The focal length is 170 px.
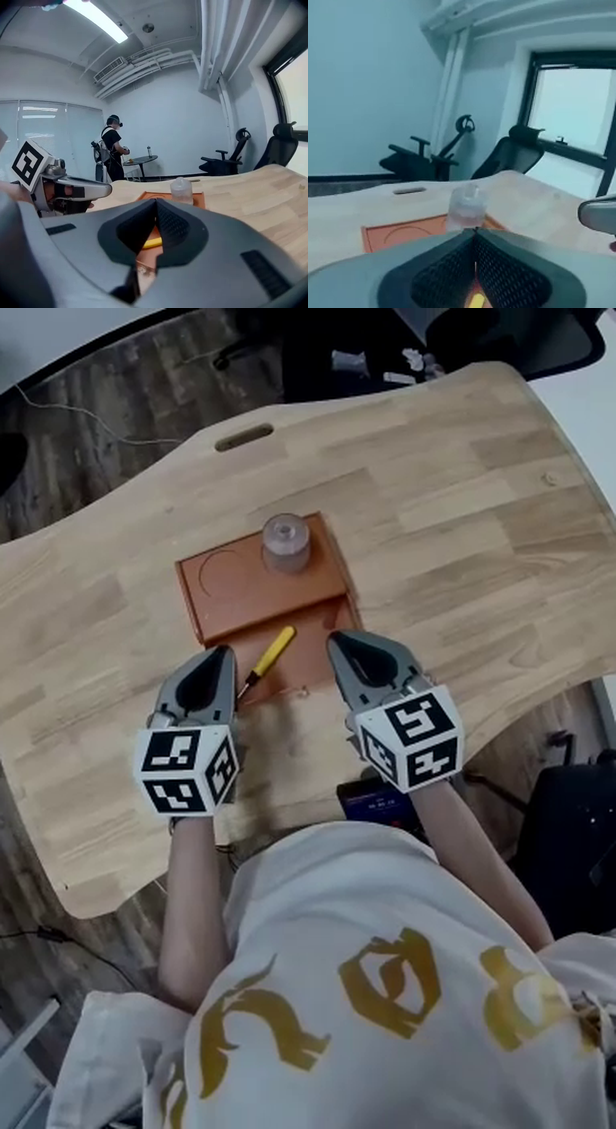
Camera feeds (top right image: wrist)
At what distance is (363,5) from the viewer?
4.114ft

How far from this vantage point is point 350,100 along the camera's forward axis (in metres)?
1.54

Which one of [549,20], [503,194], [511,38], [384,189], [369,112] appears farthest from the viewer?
[369,112]

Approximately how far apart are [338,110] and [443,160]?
48.22 inches

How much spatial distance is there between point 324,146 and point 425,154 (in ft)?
3.75

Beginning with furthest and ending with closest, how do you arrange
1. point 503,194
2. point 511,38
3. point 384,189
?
1. point 511,38
2. point 503,194
3. point 384,189

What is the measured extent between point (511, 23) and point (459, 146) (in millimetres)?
1392

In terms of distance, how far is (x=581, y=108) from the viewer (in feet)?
3.92

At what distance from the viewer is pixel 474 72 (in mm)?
1750

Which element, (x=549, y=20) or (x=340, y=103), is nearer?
(x=549, y=20)

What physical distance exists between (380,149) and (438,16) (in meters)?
1.60

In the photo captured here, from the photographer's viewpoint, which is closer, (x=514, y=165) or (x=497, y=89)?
(x=514, y=165)

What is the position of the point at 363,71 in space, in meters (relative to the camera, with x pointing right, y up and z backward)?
(-1.023, 0.841, -1.522)

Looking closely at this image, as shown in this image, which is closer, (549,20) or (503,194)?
(503,194)

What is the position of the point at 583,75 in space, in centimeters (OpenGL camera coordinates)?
(101.7, 65.4, -115.1)

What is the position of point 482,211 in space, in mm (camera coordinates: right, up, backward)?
(33, -95, -272)

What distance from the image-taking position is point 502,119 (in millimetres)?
1477

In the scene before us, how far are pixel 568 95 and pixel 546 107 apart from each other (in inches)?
8.90

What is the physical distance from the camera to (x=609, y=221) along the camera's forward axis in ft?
0.38

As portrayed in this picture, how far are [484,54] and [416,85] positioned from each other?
2.834ft

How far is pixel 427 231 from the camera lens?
283 mm

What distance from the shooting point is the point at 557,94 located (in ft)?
4.42

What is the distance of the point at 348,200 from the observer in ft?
1.37
